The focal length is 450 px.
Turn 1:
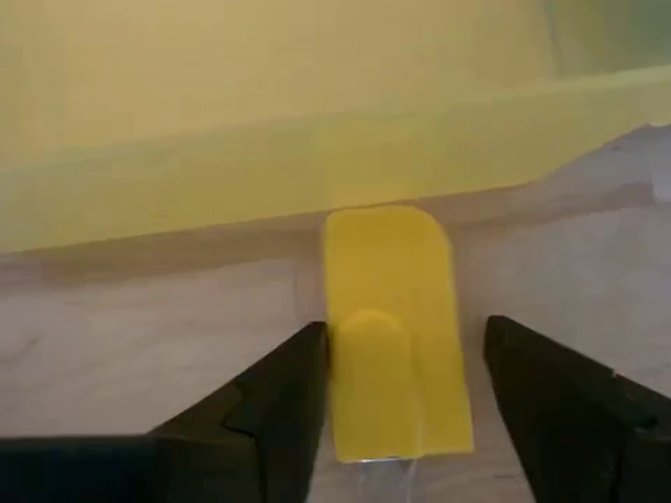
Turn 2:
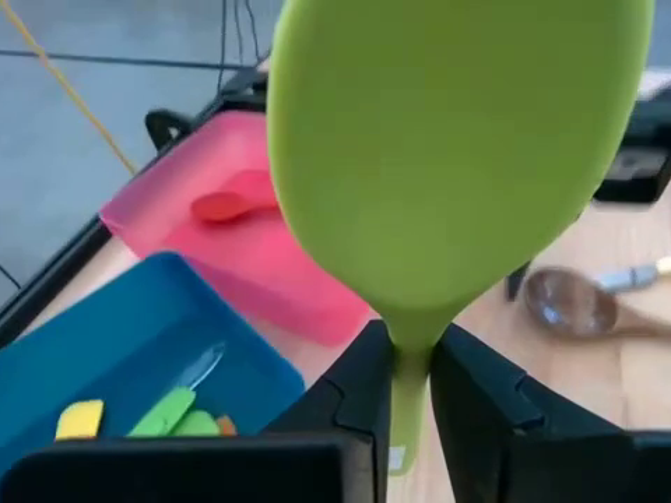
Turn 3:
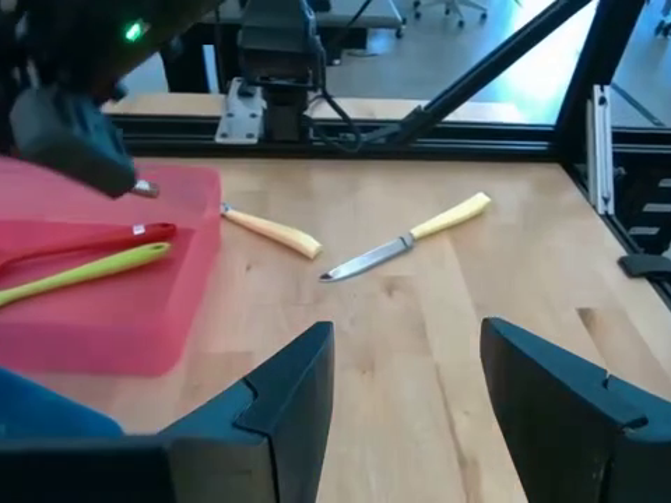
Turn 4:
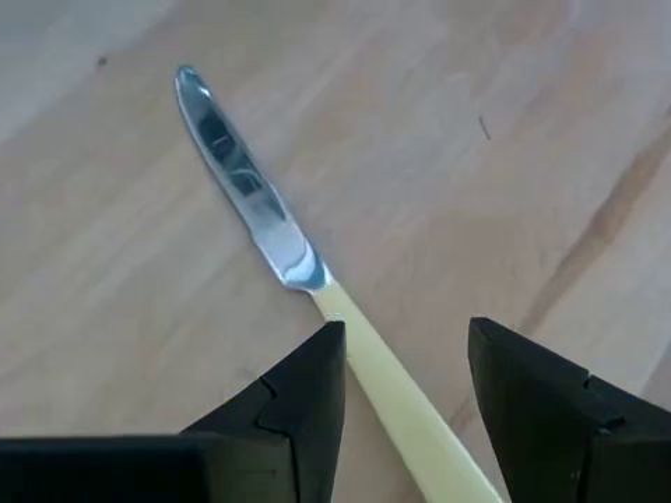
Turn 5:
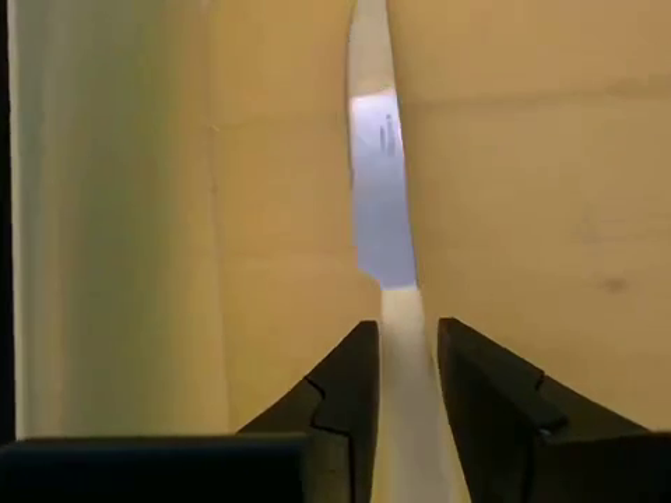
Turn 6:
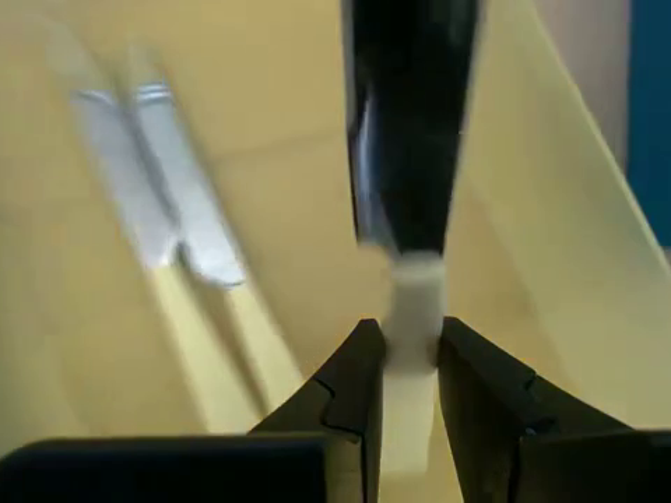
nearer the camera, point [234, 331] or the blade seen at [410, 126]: The blade seen at [410, 126].
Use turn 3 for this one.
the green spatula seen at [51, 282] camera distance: 38.5 cm.
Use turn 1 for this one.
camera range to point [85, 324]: 13.0 cm.
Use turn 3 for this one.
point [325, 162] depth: 55.7 cm.
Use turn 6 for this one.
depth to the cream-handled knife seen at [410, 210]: 8.2 cm.
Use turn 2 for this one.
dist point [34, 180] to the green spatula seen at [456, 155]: 259.9 cm.
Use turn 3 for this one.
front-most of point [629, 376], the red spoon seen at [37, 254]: Point [629, 376].
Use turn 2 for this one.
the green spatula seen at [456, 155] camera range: 8.0 cm.
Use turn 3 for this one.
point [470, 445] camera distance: 30.0 cm.
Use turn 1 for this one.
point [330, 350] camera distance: 10.3 cm.
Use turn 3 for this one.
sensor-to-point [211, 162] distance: 54.6 cm.
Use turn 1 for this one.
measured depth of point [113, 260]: 12.8 cm.
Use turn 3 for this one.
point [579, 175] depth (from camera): 56.0 cm.
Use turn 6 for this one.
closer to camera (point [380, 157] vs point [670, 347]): Point [380, 157].
